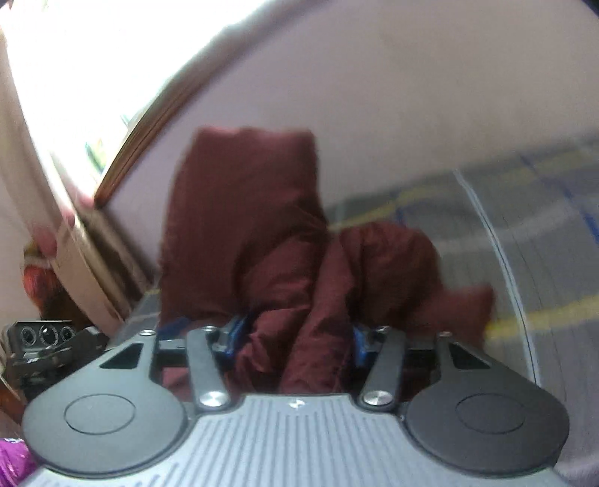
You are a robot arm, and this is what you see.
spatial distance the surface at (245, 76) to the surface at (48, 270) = 116.9 cm
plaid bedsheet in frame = yes
